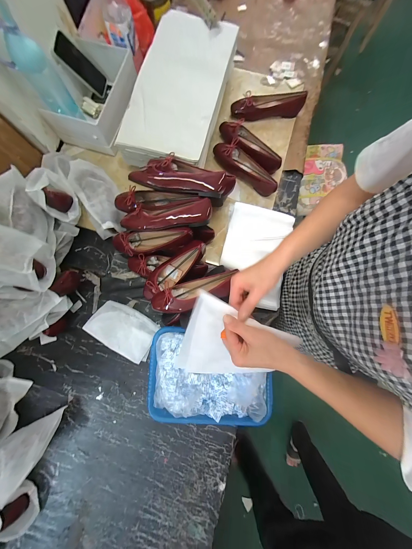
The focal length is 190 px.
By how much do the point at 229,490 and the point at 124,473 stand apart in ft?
3.668

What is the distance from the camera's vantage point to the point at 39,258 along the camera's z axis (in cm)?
49.7

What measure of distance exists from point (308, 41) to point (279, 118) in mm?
398

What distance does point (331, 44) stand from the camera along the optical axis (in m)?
1.239

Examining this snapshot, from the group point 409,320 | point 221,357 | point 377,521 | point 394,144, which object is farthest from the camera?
point 377,521

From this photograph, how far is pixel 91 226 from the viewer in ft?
2.033

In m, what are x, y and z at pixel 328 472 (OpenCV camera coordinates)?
(0.585, 0.949, 0.908)

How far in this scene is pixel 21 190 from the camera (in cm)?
47.5

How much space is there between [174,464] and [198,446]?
0.265 feet

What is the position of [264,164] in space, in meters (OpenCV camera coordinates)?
(0.201, -0.376, 0.651)

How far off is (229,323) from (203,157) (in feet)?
1.717

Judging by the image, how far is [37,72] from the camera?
1.621 feet

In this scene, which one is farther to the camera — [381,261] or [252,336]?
[252,336]

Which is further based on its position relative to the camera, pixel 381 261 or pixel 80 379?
pixel 80 379

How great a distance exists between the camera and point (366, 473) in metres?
0.898

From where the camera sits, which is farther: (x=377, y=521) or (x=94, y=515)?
(x=377, y=521)

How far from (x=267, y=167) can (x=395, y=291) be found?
0.598 meters

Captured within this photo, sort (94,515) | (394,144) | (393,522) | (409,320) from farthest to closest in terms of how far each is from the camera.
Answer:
(393,522) → (94,515) → (394,144) → (409,320)

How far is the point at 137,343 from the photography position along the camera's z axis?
58.9cm

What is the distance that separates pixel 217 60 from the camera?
0.643m

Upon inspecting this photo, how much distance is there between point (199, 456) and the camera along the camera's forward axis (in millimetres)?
553

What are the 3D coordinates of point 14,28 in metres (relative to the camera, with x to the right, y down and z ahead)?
(-0.417, -0.536, 0.413)

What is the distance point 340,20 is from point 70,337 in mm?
2134
